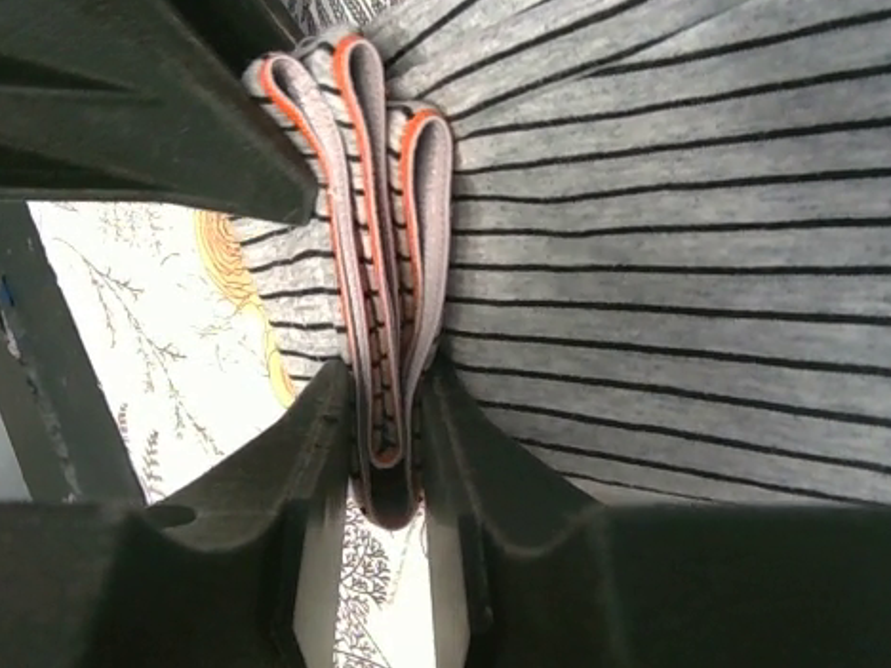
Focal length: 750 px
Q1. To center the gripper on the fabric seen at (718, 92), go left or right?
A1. right

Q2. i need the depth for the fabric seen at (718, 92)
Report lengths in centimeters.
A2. 10.2 cm

